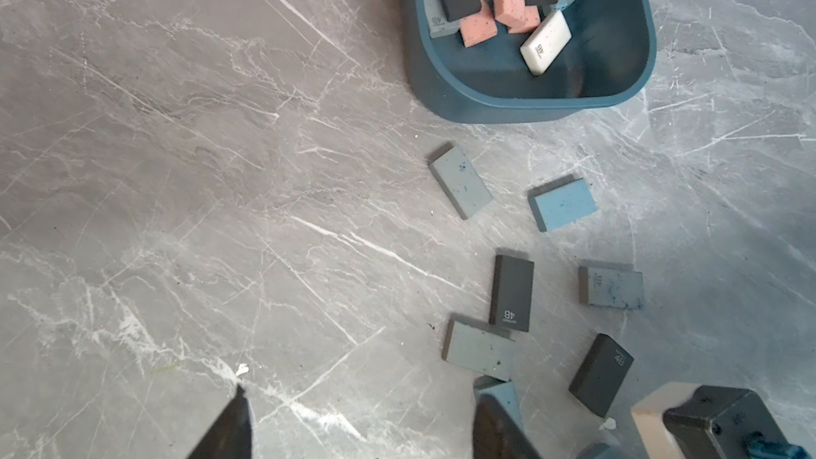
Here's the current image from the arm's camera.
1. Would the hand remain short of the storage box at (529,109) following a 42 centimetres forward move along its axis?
No.
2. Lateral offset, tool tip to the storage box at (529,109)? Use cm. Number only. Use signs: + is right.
10
